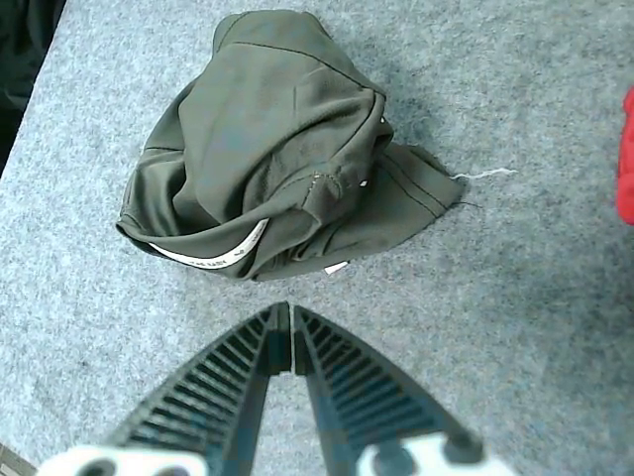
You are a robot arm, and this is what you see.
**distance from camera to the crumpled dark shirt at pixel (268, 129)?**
0.195 metres

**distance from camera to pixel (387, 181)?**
0.234 metres

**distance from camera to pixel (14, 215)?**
0.370 metres

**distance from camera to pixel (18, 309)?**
0.344 metres

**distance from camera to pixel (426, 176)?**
0.229 metres

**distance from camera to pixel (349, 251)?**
0.243 metres

